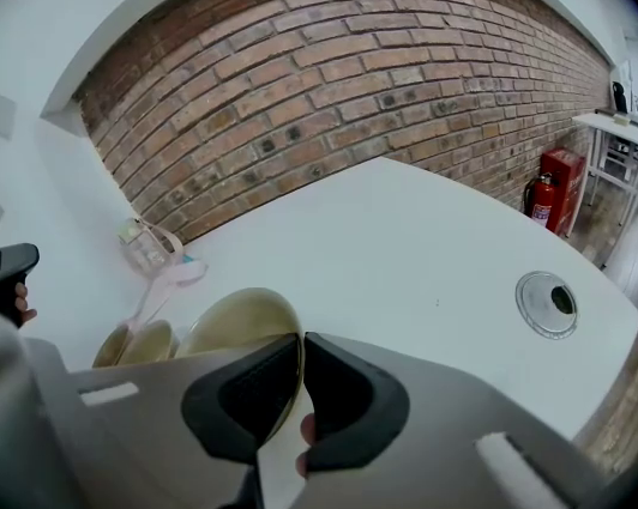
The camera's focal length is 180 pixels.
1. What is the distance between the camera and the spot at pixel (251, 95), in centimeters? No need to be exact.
35 cm
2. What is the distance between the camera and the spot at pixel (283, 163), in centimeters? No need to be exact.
47 cm
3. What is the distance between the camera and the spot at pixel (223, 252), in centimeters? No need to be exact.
37 cm
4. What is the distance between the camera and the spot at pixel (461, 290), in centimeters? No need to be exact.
15 cm
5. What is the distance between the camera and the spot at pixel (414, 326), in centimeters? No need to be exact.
14 cm
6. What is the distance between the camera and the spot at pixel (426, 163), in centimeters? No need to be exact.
53 cm
